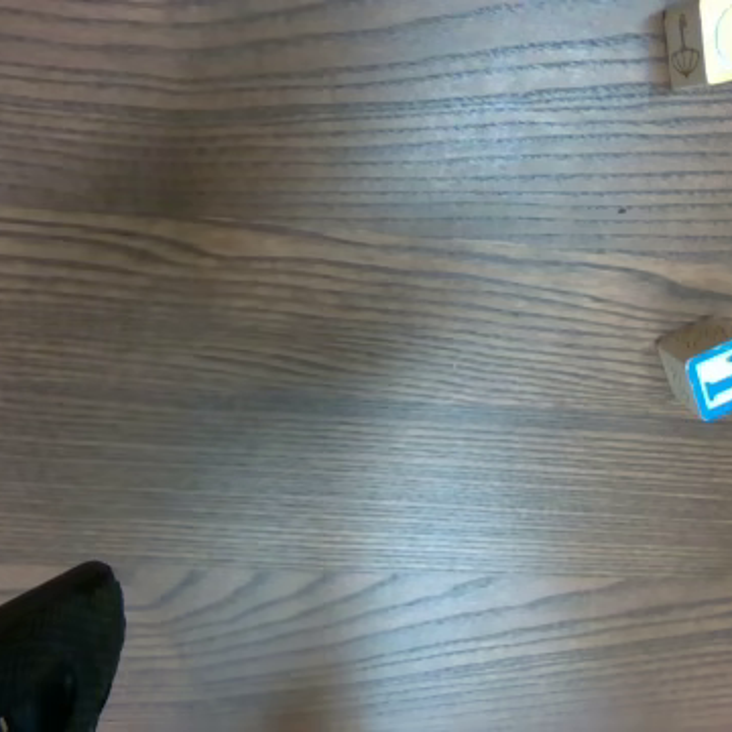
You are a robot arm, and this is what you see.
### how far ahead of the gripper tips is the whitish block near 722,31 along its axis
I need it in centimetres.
19.1 cm.

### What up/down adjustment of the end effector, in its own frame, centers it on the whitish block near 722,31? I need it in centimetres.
Up 7.7 cm.

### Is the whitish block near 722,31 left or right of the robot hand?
Right.

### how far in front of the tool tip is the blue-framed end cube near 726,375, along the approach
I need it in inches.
6.9 in.

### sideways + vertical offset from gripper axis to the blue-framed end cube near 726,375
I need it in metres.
Right 0.114 m / down 0.052 m.

